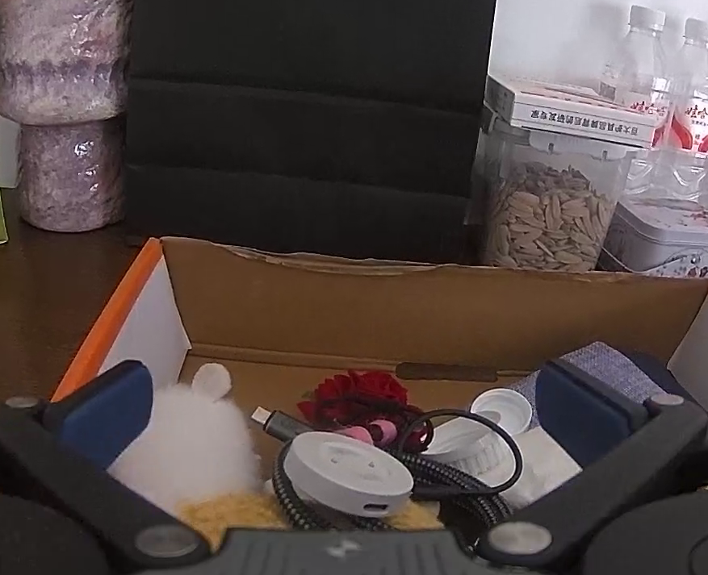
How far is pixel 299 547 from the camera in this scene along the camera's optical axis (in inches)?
2.43

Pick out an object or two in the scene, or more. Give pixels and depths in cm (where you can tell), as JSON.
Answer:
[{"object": "black paper bag", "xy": [317, 41], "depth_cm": 38.6}, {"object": "coiled braided cable", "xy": [471, 502]}, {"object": "white fluffy toy", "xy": [188, 436], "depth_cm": 19.4}, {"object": "white cap", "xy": [503, 408]}]

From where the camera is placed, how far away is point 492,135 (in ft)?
1.402

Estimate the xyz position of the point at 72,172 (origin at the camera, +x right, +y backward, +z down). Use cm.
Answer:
(-22.2, -43.1, -8.6)

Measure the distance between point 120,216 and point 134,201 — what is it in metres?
0.045

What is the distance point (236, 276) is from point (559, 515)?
0.258 m

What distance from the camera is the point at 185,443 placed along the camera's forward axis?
0.191 m

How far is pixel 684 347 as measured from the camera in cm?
34.1

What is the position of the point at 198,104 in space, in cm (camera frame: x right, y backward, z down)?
(-11.1, -40.5, -12.9)

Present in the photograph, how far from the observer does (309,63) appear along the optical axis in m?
0.393

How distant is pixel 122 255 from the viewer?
430mm

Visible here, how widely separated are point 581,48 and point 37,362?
50.1 centimetres

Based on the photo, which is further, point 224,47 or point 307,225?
point 307,225

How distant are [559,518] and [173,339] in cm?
26.6

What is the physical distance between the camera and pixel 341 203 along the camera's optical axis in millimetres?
437

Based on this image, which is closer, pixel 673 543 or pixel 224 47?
pixel 673 543

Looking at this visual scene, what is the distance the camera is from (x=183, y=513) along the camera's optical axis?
0.167 metres

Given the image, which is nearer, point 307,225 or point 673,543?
point 673,543
